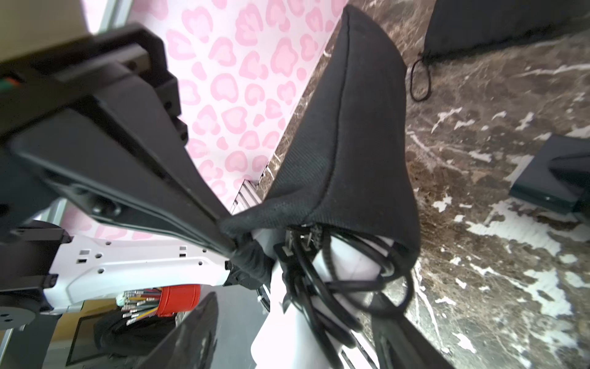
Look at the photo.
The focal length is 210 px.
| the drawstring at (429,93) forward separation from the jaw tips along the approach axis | 282 mm. |
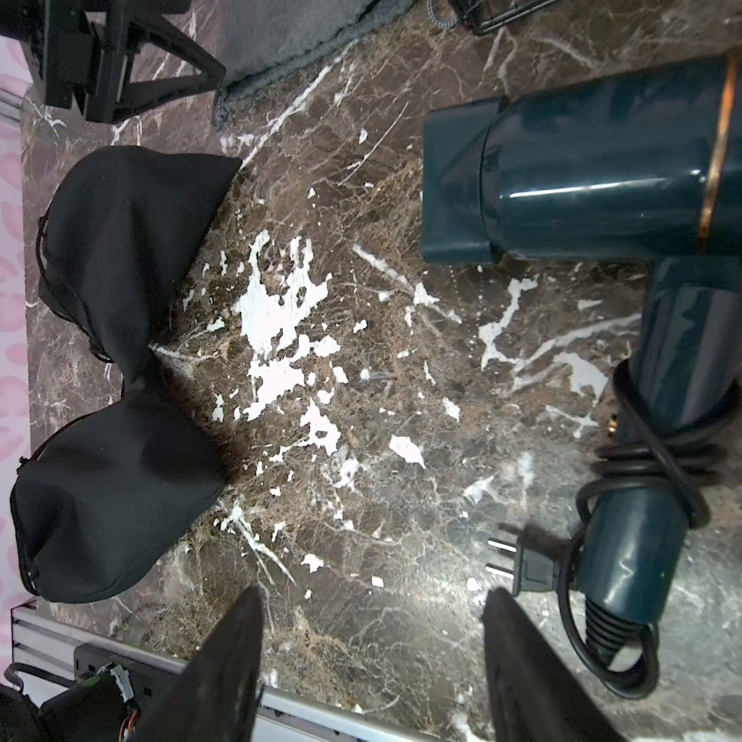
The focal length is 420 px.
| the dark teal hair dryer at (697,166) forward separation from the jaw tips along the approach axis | 86 mm. |
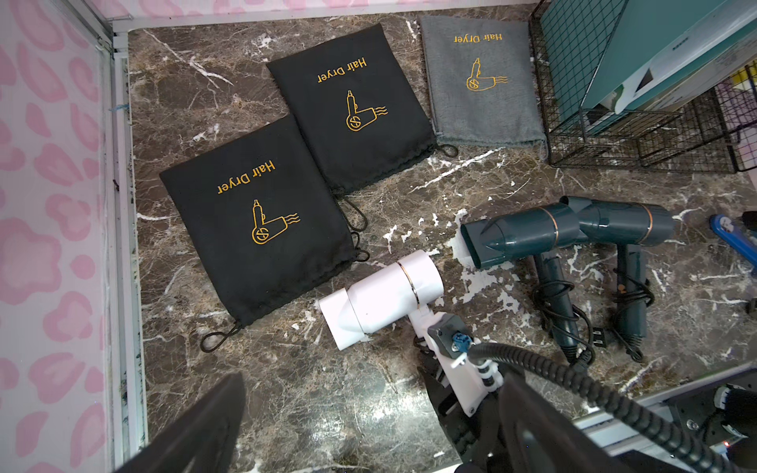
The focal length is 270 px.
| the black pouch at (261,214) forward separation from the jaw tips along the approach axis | 309 mm. |
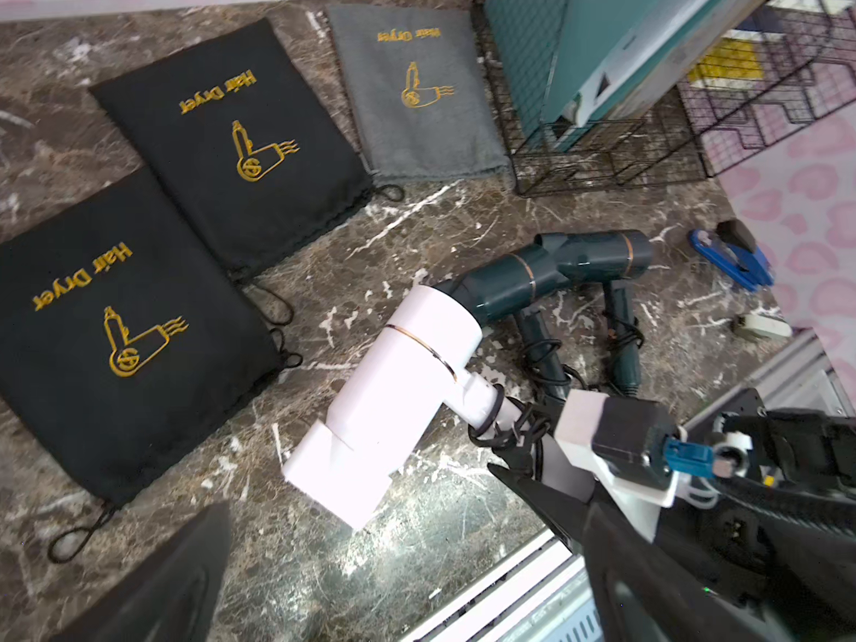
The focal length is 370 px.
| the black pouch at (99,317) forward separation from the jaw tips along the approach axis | 250 mm. |
